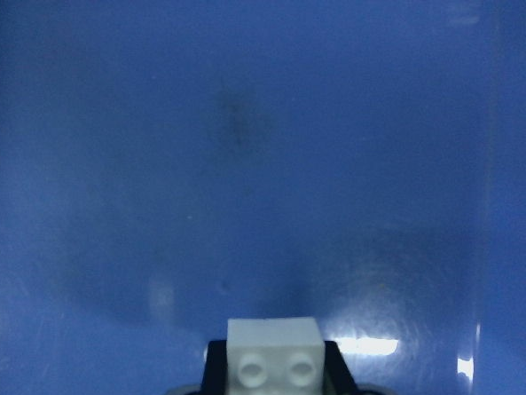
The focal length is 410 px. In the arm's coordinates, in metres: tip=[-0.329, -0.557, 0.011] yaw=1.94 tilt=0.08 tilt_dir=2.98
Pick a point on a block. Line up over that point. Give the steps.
Block: pixel (274, 355)
Where the gripper would land: (276, 362)
Offset right in the image ≈ -0.003 m
Offset up in the image ≈ 0.012 m
Image right, in the arm's axes = (cos(yaw), sin(yaw)) = (cos(1.94), sin(1.94)) = (-0.361, 0.933)
Image up, in the arm's axes = (-sin(yaw), cos(yaw)) = (-0.933, -0.361)
Move = offset right × image right + offset up × image up = -0.003 × (-0.361, 0.933) + 0.012 × (-0.933, -0.361) = (-0.010, -0.007) m
Target = tip + move = (-0.329, -0.557) + (-0.010, -0.007) = (-0.339, -0.564) m
Distance to move = √((-0.010)² + (-0.007)²) = 0.012 m
Lined up before the move (within 0.02 m)? 0.012 < 0.02, so yes
